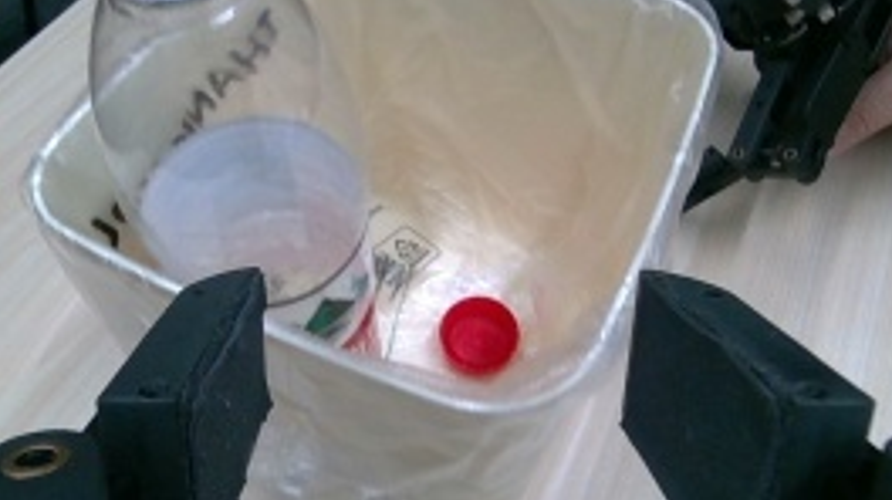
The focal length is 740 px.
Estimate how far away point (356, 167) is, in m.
0.180
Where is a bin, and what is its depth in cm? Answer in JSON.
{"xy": [383, 393], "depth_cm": 15.9}
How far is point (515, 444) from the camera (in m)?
0.166
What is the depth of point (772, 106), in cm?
30.6
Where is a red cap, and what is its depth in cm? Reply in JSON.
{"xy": [481, 332], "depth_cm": 30.9}
